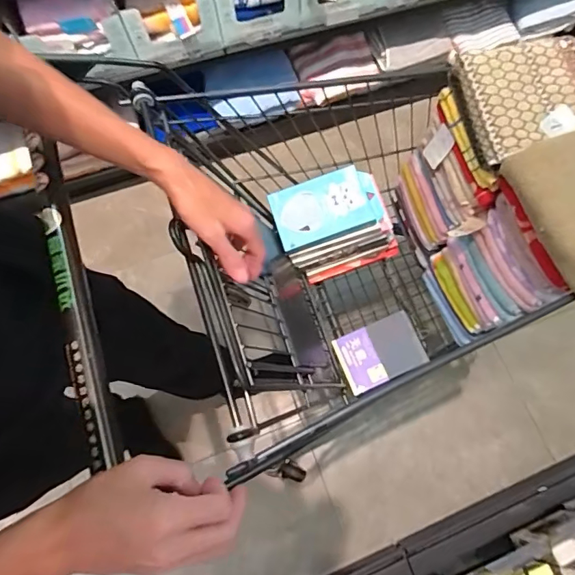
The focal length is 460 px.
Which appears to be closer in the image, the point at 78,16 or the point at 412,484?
the point at 78,16

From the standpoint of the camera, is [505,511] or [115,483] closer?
[115,483]

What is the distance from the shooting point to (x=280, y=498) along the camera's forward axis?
1.247m

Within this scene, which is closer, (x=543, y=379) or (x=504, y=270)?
(x=504, y=270)

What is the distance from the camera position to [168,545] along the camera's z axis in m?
0.317

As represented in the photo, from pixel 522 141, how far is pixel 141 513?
2.000ft

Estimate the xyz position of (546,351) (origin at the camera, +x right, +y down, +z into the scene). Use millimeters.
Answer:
(772, 189, 1298)

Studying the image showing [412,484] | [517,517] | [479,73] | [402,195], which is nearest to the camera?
[479,73]

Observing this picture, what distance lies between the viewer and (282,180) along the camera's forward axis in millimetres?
835

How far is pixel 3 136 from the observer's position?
1.246 metres

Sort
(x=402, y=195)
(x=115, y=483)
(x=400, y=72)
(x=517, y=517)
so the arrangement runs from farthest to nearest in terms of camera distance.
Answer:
1. (x=400, y=72)
2. (x=517, y=517)
3. (x=402, y=195)
4. (x=115, y=483)

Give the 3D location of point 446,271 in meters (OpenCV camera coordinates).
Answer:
(0.301, -0.032, 0.831)

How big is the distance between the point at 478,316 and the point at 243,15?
0.863 meters

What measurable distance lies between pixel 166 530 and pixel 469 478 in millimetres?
1121

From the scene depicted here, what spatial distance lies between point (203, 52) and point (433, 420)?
1.164m

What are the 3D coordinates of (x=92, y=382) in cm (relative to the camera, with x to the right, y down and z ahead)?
(-16.0, 7.8, 40.4)

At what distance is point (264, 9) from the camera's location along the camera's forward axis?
105.6 cm

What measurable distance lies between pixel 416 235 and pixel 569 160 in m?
0.374

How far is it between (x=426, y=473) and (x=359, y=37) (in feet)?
4.275

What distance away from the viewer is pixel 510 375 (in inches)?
51.42

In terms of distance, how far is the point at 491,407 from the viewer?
128.6 cm

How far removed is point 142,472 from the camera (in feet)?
1.132

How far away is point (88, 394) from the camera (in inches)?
15.77
